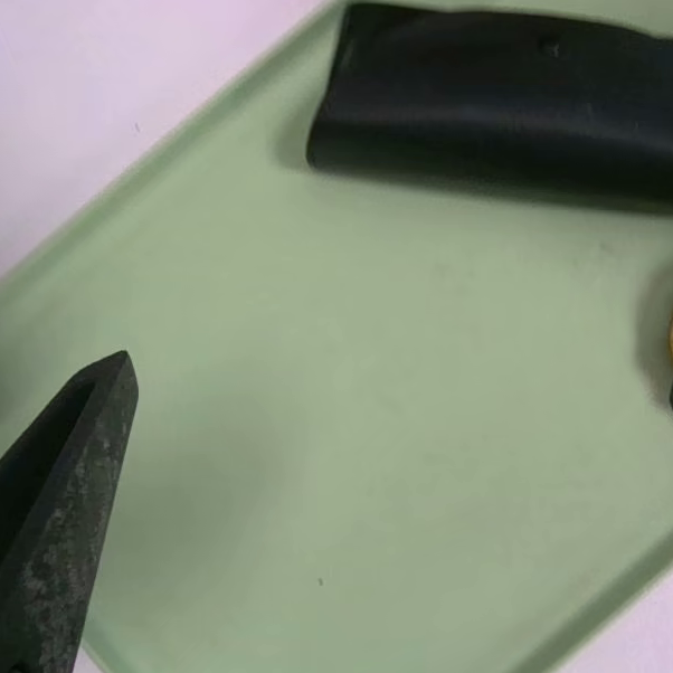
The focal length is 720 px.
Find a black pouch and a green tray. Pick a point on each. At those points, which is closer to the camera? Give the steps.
Black pouch: at (584, 108), depth ≈ 26.7 cm
Green tray: at (410, 489), depth ≈ 30.2 cm
Comparison: 26.7 < 30.2
Answer: black pouch
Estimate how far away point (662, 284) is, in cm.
30.2
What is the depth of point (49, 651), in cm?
8.4
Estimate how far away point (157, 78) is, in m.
0.314
